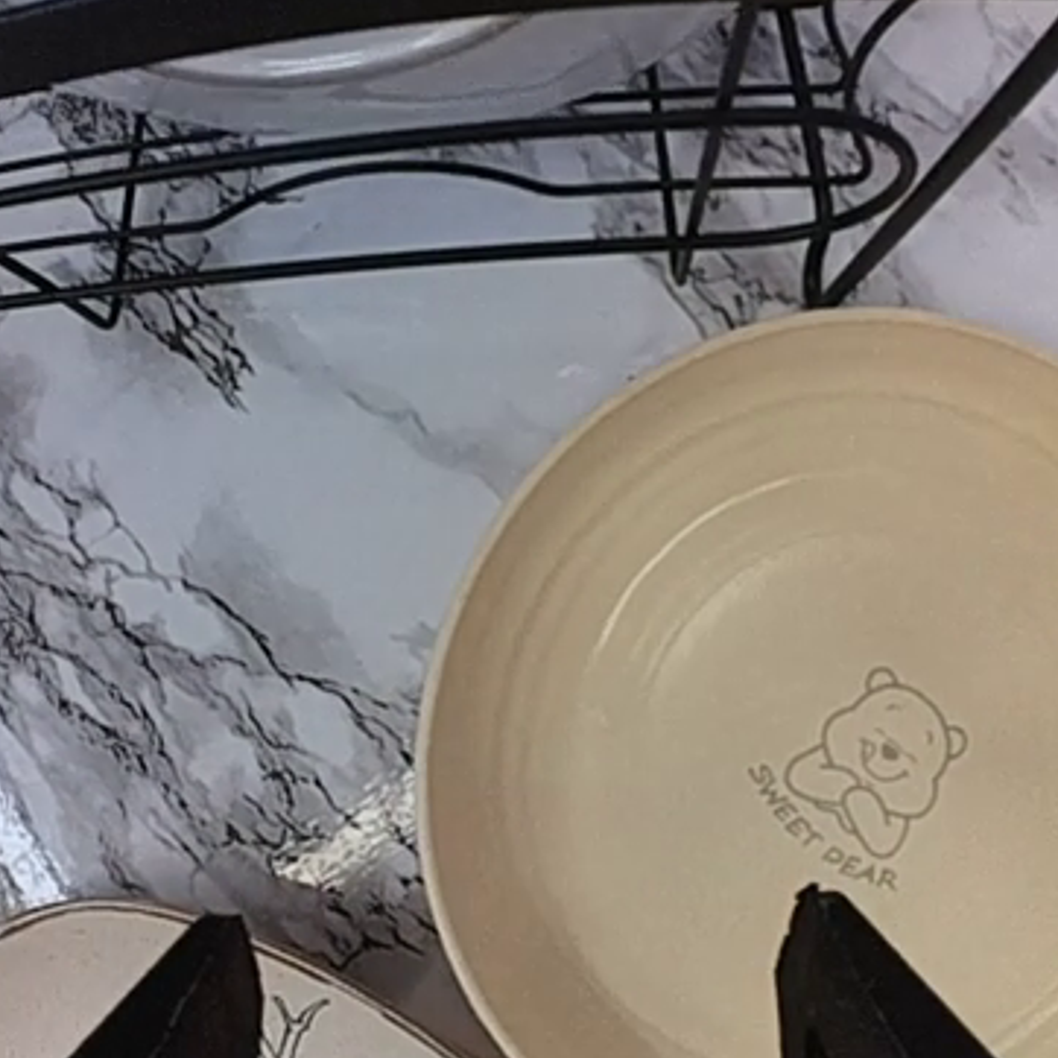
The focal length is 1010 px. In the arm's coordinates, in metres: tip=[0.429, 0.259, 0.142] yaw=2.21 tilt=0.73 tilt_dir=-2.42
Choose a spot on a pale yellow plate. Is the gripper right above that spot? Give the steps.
Pale yellow plate: at (872, 694)
Where the gripper would land: (547, 827)
Gap right in the image ≈ 0.075 m
Gap up in the image ≈ 0.028 m
Image right, in the arm's axes = (cos(yaw), sin(yaw)) = (cos(2.21), sin(2.21)) = (-0.597, 0.803)
Image up, in the arm's axes = (-sin(yaw), cos(yaw)) = (-0.803, -0.597)
Move = gap right × image right + gap up × image up = 0.075 × (-0.597, 0.803) + 0.028 × (-0.803, -0.597) = (-0.067, 0.044) m
Target = tip + move = (0.429, 0.259) + (-0.067, 0.044) = (0.362, 0.303) m
Length of the move = √((-0.067)² + 0.044²) = 0.080 m
Lined up (within 0.02 m)? 0.080 ≥ 0.02, so no
